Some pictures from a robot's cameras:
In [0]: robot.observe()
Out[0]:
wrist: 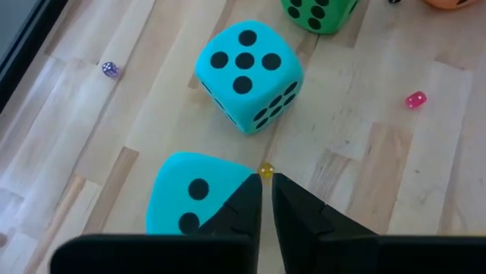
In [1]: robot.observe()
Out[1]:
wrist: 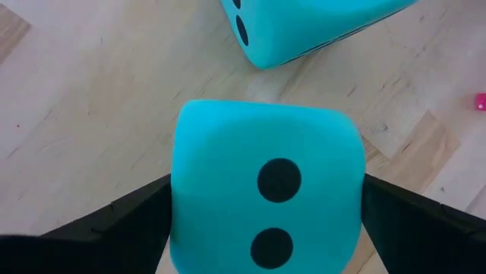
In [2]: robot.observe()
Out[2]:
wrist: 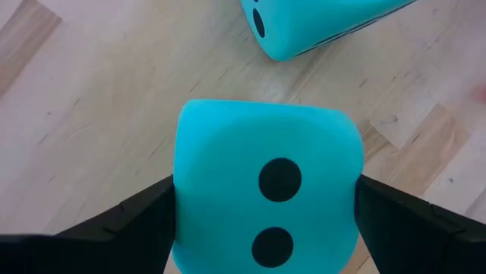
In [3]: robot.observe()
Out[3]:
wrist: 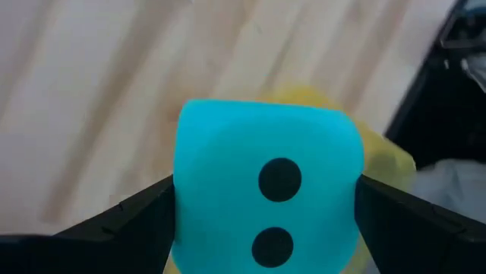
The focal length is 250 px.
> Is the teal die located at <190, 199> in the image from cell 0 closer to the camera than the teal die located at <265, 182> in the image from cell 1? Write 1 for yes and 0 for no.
0
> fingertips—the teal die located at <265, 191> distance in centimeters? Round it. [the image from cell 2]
2 cm
